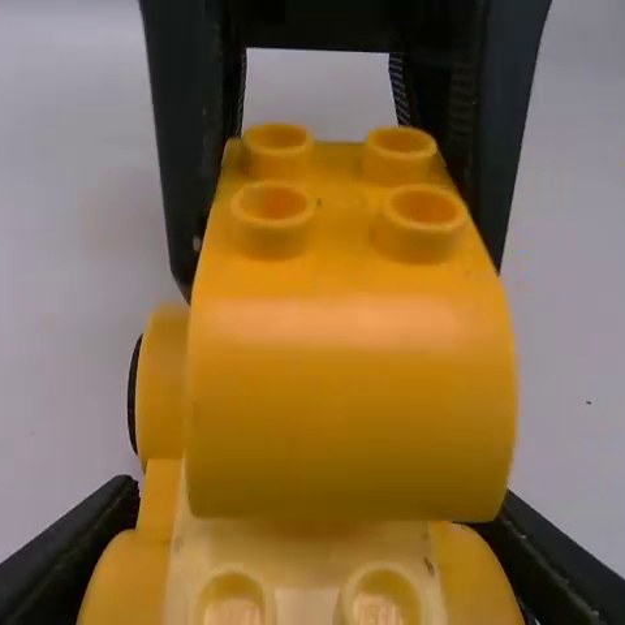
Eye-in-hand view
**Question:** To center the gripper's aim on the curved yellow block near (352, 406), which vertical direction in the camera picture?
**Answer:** Up, as the camera sees it.

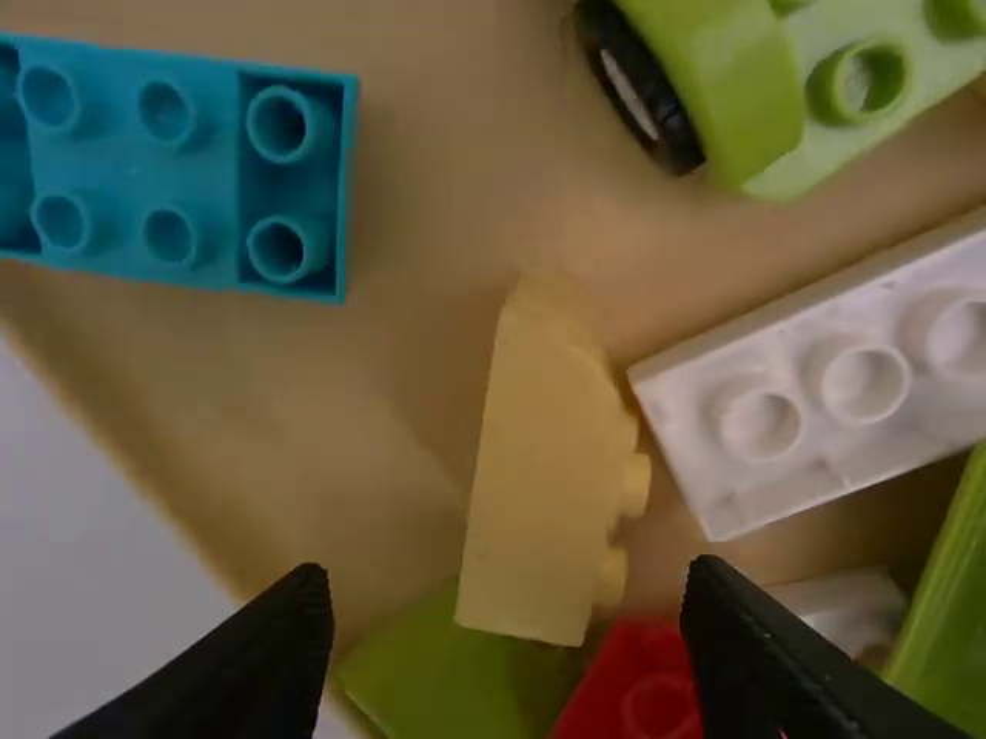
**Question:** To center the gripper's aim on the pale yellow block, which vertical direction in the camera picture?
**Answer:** Up, as the camera sees it.

